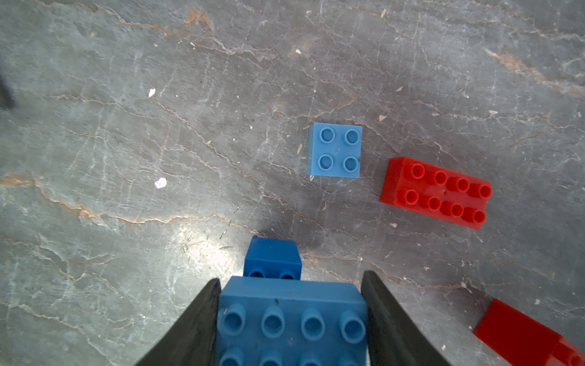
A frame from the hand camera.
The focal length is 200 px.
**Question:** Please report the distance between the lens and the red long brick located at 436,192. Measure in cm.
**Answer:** 13.8 cm

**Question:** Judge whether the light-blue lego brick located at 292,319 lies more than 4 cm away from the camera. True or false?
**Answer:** true

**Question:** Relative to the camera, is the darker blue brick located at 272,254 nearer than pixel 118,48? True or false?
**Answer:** true

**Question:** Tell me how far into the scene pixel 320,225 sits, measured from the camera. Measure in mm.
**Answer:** 151 mm

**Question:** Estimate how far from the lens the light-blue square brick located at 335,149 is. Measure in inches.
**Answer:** 5.2 in

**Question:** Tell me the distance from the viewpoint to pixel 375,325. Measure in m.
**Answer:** 0.080 m

